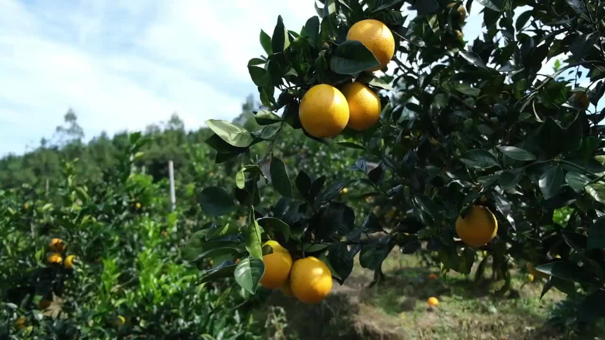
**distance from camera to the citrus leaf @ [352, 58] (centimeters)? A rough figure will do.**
Roughly 89 centimeters.

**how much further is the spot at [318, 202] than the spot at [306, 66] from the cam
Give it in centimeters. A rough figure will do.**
Roughly 15 centimeters.

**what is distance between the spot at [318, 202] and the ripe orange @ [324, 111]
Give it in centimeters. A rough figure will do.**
Roughly 27 centimeters.

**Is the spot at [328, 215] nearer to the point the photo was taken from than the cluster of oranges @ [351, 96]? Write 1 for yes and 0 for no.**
0

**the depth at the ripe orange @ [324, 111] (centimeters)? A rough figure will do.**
Roughly 89 centimeters.

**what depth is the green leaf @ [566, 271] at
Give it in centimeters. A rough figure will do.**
Roughly 90 centimeters.

